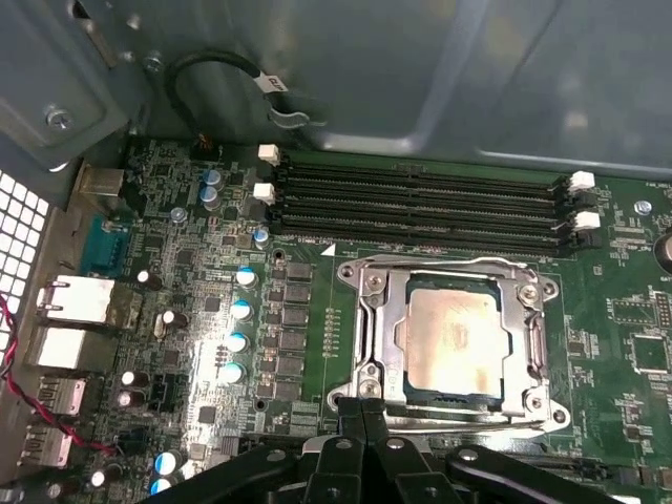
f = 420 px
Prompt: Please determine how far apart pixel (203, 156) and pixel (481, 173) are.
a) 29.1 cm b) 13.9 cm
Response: b

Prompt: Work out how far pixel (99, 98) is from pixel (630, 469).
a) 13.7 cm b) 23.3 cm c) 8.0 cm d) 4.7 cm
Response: b

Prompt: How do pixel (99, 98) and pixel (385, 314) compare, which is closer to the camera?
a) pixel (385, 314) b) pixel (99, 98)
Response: b

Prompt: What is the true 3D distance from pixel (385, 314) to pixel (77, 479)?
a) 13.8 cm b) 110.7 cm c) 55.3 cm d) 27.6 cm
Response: a

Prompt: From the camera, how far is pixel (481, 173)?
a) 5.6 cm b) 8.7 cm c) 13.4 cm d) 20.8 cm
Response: d

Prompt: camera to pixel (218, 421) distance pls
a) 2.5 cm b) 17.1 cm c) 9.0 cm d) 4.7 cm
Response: b

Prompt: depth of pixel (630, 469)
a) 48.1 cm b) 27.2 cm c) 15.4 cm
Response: c

